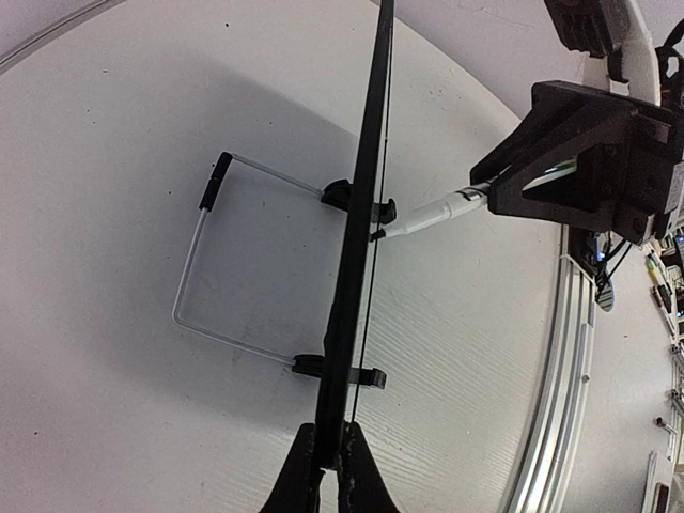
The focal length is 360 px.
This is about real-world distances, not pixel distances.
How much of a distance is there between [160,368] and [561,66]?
722mm

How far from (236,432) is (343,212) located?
21.5 cm

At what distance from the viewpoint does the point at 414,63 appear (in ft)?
1.665

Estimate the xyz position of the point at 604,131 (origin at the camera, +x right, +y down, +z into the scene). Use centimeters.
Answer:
(12.1, -5.3, 12.5)

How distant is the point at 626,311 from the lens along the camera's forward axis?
504 mm

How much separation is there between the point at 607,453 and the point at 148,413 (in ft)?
1.900

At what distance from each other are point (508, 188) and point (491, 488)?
1.048 ft

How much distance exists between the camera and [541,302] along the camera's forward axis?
1.370 feet

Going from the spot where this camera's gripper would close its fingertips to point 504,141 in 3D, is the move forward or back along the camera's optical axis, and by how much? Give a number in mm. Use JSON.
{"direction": "forward", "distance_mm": 58}

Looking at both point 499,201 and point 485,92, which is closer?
point 499,201

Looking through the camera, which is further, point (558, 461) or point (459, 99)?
point (459, 99)

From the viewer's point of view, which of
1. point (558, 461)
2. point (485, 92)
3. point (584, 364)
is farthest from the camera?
point (485, 92)

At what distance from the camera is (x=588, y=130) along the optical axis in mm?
127

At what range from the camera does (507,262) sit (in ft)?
1.363

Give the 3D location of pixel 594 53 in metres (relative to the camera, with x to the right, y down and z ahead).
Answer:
(0.127, -0.096, 0.127)

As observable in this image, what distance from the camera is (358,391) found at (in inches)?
11.09

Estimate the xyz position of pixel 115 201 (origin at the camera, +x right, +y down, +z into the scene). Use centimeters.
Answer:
(-17.7, -4.0, 26.0)

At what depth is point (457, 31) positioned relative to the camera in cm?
55.0

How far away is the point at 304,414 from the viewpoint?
258mm

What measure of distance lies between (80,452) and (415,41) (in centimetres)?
69.1

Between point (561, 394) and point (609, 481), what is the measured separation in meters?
0.209

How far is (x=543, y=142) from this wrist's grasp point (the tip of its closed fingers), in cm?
14.2

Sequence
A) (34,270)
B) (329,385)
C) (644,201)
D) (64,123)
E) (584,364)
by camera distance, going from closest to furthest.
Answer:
(329,385) → (644,201) → (34,270) → (64,123) → (584,364)

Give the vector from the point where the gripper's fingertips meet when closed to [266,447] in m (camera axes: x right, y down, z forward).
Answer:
(-0.049, 0.093, 0.144)

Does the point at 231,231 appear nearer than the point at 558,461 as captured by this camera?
Yes

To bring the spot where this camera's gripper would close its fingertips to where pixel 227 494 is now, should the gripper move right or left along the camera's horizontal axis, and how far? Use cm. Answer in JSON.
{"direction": "left", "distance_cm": 7.6}

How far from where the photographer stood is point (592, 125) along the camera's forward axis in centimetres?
12.6
